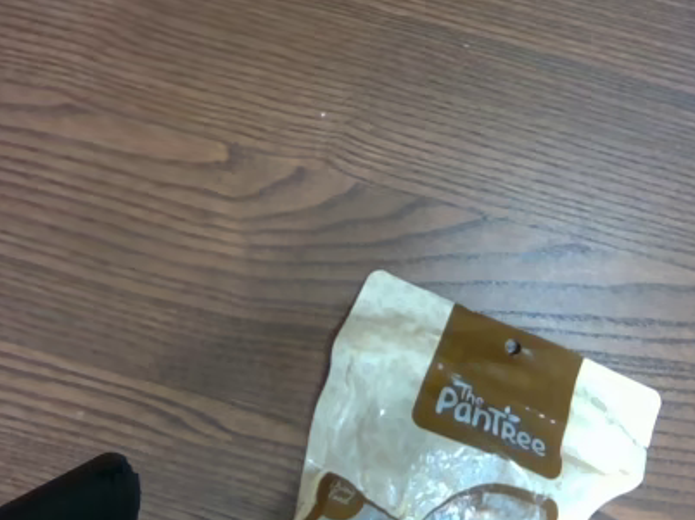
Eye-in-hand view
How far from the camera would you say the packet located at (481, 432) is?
26.9 cm

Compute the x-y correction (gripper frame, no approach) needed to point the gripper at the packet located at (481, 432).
2.6 cm right, 10.8 cm down

